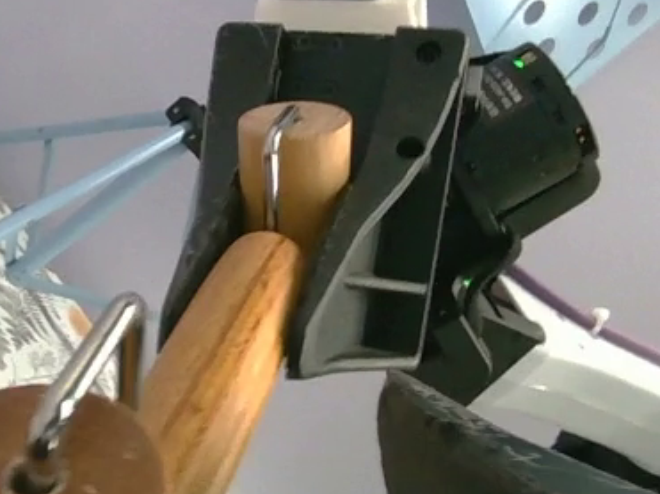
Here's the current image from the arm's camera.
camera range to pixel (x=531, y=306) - 41.7 centimetres
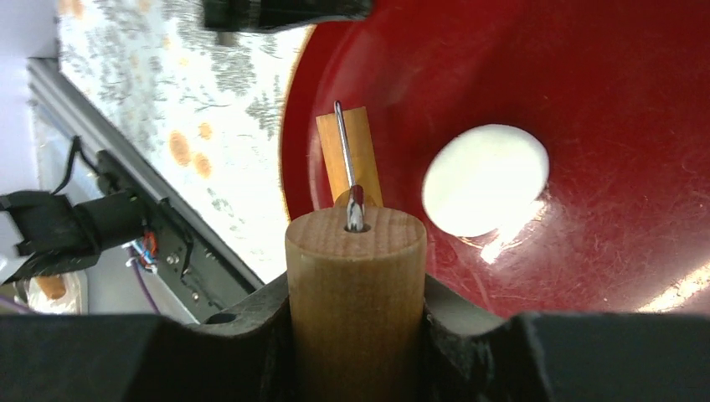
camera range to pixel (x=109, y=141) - 47.3 centimetres
